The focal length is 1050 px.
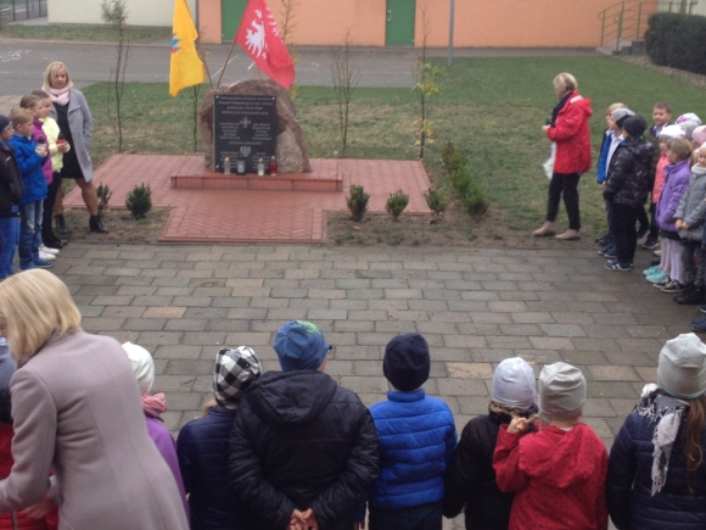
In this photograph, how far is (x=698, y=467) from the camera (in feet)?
12.4

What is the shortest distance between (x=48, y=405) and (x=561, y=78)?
9014mm

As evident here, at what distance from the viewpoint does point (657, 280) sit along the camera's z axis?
9.93 m

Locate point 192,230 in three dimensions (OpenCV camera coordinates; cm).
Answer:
(-173, -37, 1136)

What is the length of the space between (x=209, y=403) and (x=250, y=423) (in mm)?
328

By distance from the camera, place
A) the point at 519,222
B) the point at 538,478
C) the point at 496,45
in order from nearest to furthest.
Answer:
the point at 538,478, the point at 519,222, the point at 496,45

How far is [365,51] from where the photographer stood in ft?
119

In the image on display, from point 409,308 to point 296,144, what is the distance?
497cm

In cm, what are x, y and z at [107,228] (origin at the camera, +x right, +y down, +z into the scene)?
(-266, -40, 1140)

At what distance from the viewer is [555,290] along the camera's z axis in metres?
9.73

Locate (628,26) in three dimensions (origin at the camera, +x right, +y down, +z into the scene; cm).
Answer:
(1008, -872, 3838)

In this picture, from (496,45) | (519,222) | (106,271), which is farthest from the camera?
(496,45)

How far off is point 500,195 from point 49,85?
5.69 meters

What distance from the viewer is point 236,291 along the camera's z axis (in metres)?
9.44

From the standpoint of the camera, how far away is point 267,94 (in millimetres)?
13232

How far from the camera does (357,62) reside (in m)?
32.4

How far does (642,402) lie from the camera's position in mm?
3922

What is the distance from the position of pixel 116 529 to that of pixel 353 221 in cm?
879

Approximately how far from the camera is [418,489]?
405cm

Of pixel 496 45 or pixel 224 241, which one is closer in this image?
pixel 224 241

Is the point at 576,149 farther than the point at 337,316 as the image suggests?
Yes

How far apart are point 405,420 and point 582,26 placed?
1448 inches
